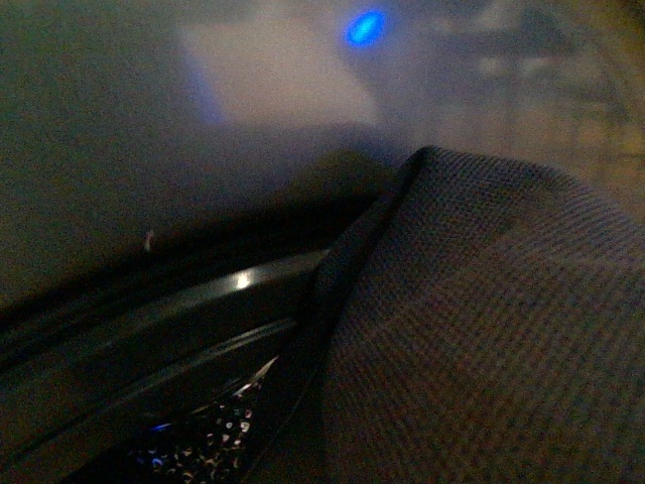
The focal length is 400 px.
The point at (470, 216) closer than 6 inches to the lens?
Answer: Yep
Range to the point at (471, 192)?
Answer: 7.6 centimeters
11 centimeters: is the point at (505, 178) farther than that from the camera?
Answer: Nope
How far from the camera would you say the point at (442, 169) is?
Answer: 8.1 centimeters
